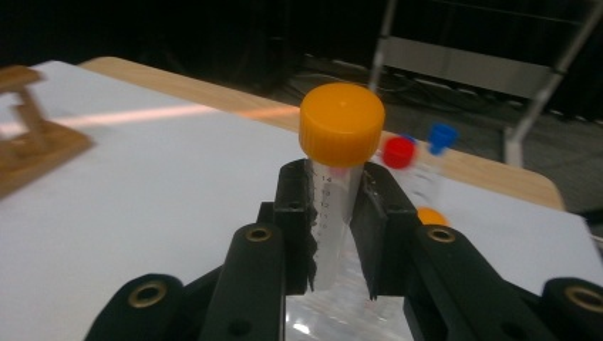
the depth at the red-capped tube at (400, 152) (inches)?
7.1
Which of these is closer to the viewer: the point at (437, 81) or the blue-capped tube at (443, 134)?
blue-capped tube at (443, 134)
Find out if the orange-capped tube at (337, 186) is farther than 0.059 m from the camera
yep
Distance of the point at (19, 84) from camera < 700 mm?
yep
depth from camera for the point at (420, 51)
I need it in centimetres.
153.4
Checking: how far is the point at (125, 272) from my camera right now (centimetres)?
24.8
